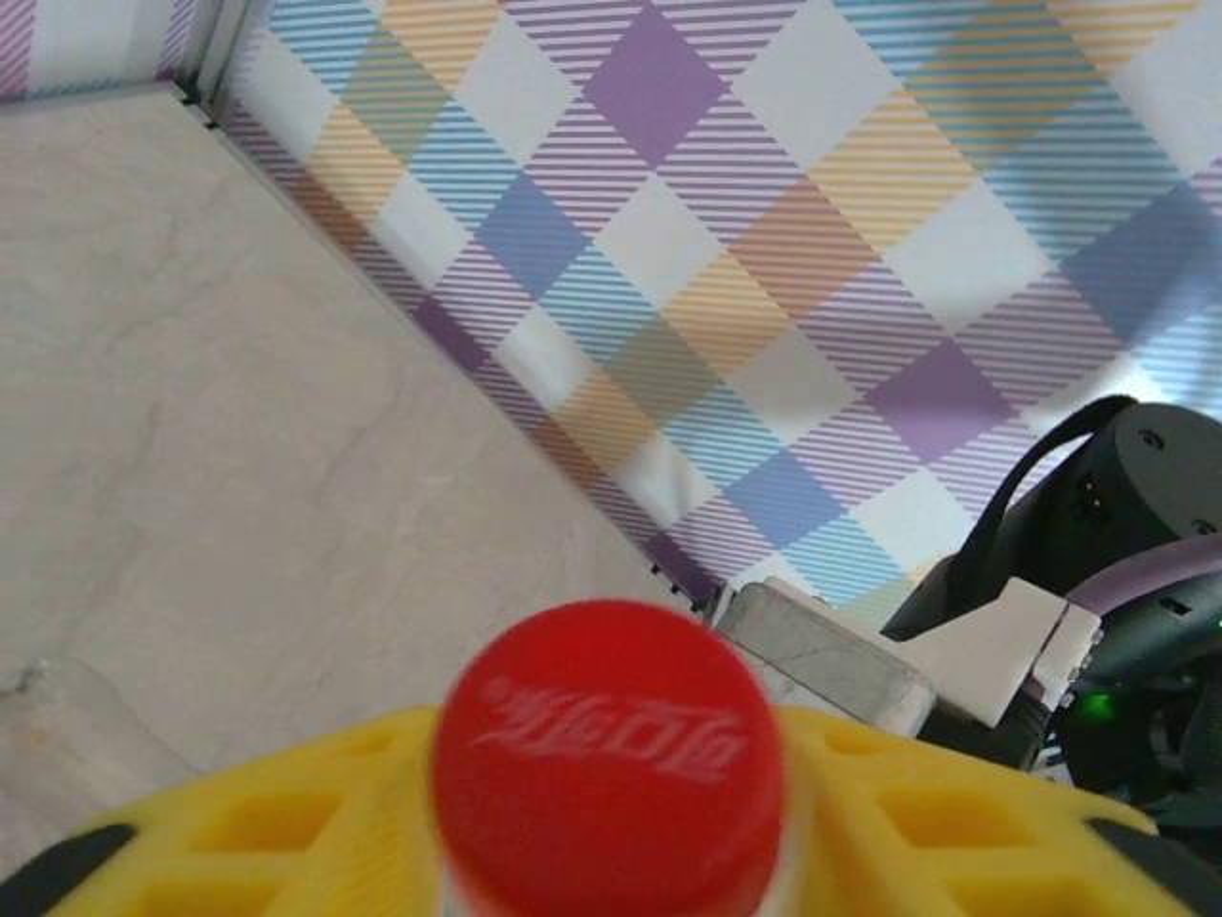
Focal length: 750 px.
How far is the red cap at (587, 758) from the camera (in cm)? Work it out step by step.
Actual span ≈ 2.9 cm
Opposite edges: (434, 758), (781, 758)
Apparent span = 781 - 434 = 347 px
Depth = focal length × actual span / apparent span = 750 × 2.9 / 347 = 6.3 cm
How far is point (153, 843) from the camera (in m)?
0.06
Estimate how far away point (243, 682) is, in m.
0.46
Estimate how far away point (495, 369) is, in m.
0.79
